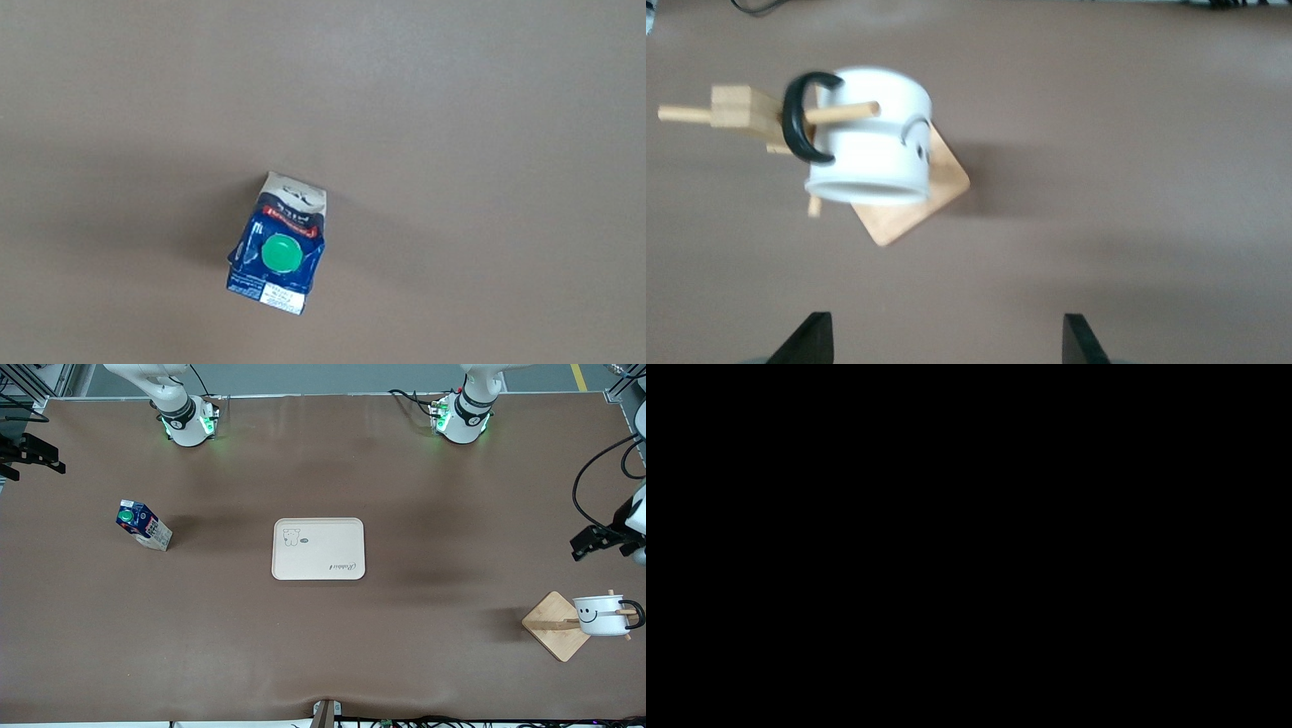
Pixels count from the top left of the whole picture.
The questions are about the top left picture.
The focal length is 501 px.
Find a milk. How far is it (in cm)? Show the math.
Pixel: (281, 257)
Opposite edges: (244, 228), (320, 256)
Apparent size = sqrt((320 - 244)**2 + (256 - 228)**2) = 81 px
True size ~ 7.2 cm
Distance = focal length * true size / apparent size = 501 * 7.2 / 81 = 44.5 cm
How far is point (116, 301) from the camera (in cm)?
67.2
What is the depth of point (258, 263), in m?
0.44
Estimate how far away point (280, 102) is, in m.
0.60
